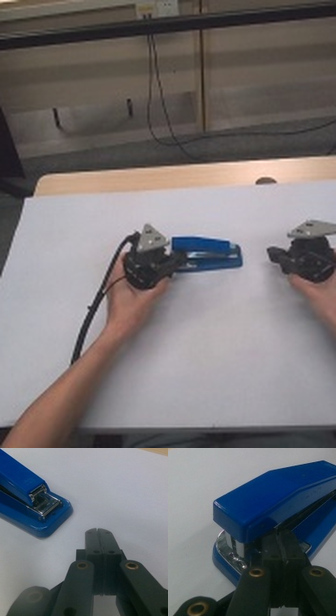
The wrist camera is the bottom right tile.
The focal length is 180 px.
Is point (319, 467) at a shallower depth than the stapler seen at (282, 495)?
no

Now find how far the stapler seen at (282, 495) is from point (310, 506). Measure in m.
0.042 meters

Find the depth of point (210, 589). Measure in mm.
118 millimeters

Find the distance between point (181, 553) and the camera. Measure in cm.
13.7 centimeters

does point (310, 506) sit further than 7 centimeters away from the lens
yes

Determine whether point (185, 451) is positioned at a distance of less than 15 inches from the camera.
yes

